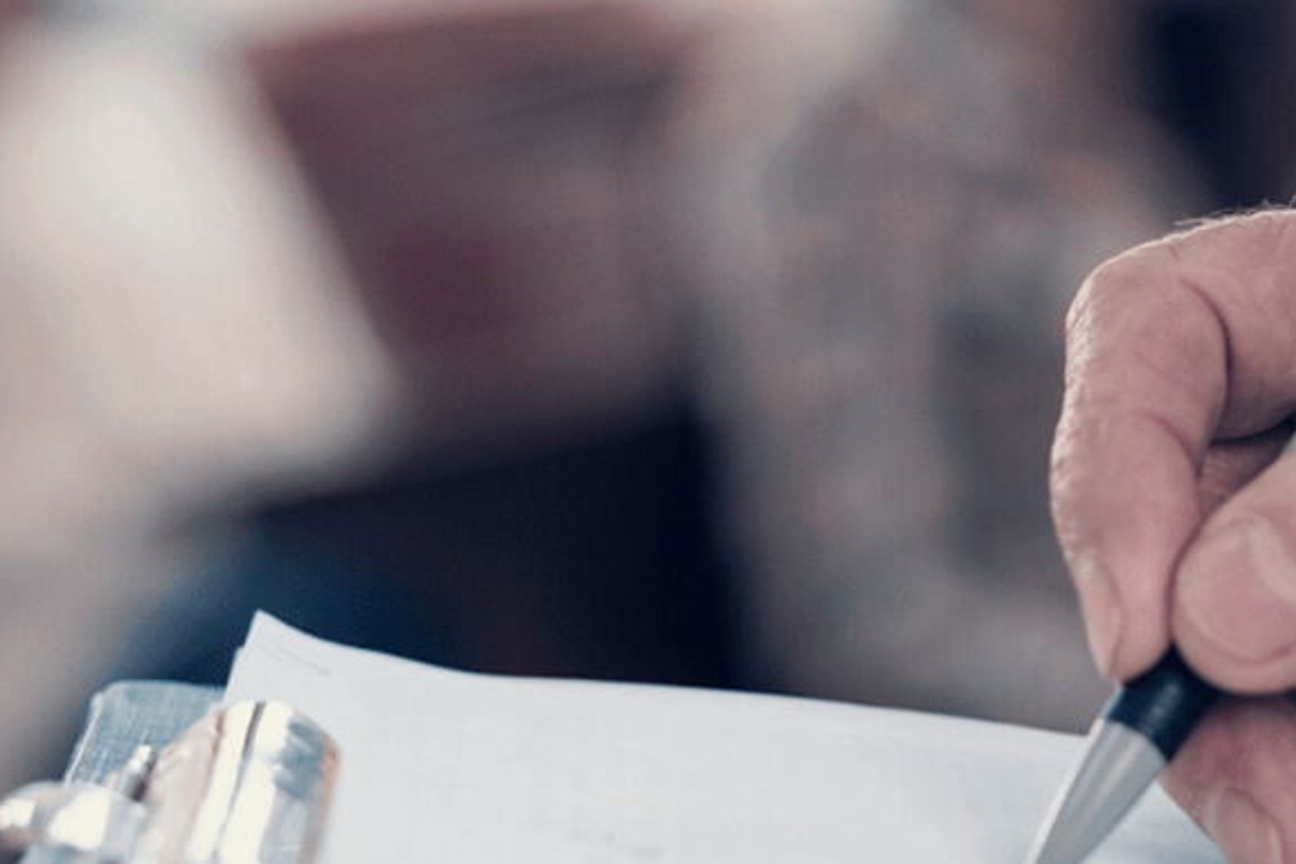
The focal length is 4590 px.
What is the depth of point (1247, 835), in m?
0.658
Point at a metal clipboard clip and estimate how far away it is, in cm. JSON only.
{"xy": [185, 815], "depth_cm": 57.1}
